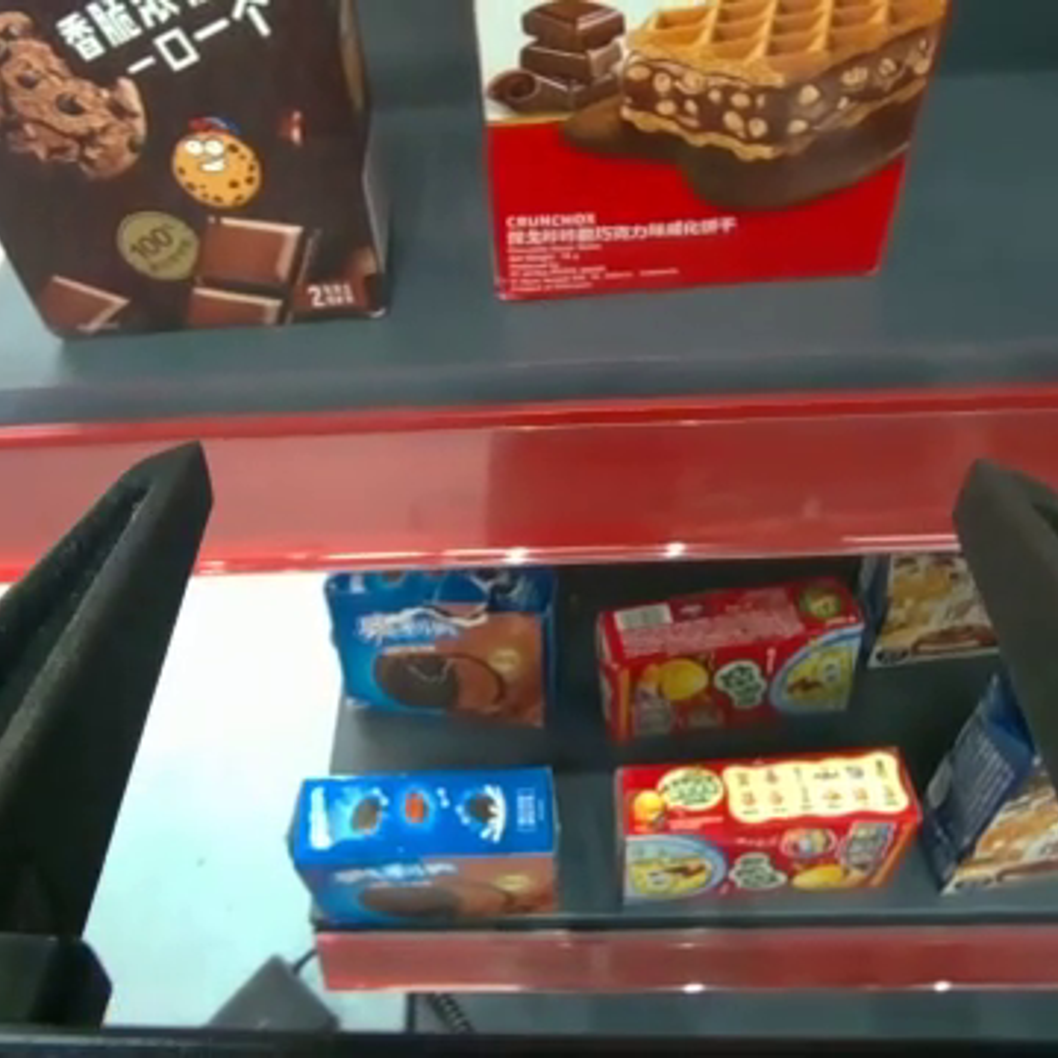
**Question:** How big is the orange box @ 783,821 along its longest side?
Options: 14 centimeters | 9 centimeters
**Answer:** 14 centimeters

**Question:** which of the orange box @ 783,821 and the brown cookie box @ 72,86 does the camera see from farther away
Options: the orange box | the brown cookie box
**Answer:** the orange box

